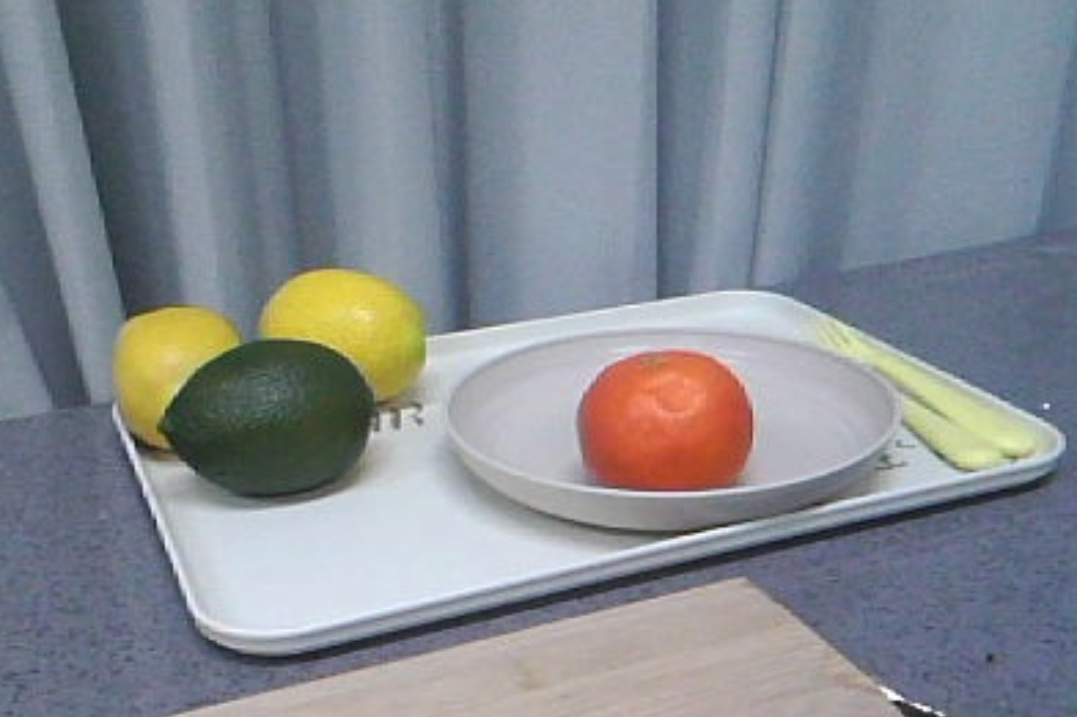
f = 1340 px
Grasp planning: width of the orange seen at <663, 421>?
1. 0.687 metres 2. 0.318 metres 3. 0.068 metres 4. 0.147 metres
3
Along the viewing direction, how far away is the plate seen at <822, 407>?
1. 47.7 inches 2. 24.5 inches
2
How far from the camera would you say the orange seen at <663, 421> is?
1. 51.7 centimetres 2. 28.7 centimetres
1
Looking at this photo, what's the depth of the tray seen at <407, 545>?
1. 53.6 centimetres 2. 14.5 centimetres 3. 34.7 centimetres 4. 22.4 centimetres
1
